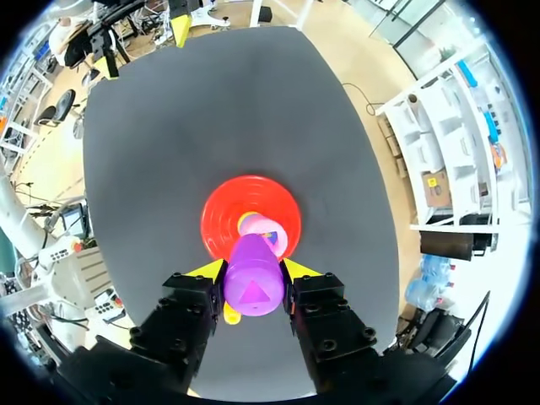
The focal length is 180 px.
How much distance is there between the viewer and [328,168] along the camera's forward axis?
0.333 meters

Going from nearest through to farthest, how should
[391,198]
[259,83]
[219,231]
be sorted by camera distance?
[219,231] → [259,83] → [391,198]

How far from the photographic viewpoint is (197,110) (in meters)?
0.310

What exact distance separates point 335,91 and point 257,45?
0.233 metres

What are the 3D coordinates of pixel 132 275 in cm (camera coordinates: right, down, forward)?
(-26.3, 16.2, 27.2)

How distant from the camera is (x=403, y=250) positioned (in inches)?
44.63

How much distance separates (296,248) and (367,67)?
2018 millimetres

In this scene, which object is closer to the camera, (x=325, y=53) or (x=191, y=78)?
(x=191, y=78)

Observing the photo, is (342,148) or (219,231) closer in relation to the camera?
(219,231)

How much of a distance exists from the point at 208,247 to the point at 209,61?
16.13 inches

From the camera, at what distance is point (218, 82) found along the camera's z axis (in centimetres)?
32.0

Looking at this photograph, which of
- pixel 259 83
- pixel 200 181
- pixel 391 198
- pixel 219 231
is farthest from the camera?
pixel 391 198

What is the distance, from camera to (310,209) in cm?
32.3

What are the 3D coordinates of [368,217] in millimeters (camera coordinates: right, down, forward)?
(238, 45, 338)

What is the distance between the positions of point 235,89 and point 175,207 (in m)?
0.265

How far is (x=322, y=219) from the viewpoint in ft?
1.064

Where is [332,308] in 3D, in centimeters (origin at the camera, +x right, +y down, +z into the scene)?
(3.3, 5.0, 6.4)

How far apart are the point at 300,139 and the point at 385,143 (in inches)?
51.92

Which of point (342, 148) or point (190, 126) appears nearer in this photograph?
point (190, 126)

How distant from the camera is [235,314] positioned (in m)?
0.245

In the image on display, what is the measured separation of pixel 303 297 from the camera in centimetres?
7.0

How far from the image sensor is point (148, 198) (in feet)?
0.948

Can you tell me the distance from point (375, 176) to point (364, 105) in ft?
4.187
